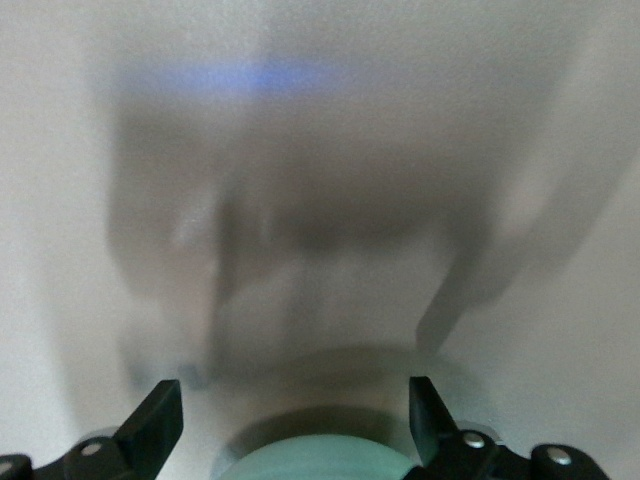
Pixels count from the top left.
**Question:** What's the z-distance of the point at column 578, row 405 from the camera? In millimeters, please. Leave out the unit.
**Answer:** 180

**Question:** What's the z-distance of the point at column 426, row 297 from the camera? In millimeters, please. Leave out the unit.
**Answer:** 145

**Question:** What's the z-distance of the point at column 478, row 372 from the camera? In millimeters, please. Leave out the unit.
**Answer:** 167

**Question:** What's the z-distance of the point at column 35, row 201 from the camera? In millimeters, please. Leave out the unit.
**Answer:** 120

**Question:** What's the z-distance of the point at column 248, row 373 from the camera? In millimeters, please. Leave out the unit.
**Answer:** 162

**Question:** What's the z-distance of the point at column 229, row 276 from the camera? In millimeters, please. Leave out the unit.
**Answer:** 137

